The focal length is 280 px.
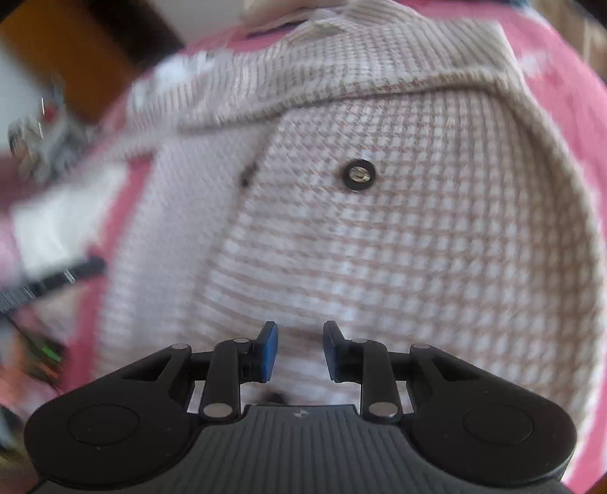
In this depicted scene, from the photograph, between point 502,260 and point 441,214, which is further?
point 441,214

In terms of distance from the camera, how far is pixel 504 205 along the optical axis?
0.148 m

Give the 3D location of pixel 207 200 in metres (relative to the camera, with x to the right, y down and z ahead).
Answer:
(-0.096, -0.061, 0.277)

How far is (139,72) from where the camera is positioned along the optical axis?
1.798 m

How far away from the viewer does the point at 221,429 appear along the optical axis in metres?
0.049

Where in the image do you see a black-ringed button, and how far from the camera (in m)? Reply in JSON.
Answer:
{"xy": [359, 176], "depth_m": 0.205}

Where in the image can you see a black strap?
[49,285]

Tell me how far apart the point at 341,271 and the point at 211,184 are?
18.3cm

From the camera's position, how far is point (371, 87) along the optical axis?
22.0cm

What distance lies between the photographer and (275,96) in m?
0.272

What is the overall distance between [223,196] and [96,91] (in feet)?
6.927

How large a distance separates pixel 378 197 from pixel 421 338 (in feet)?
0.334

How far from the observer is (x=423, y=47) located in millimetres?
217

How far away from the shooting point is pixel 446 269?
0.505 ft

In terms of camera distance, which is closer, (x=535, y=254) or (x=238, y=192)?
(x=535, y=254)

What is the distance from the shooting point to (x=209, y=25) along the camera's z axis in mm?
1237

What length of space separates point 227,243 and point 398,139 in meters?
0.168

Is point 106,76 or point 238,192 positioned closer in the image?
point 238,192

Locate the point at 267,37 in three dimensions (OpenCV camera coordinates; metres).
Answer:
(-0.073, -0.481, 0.470)
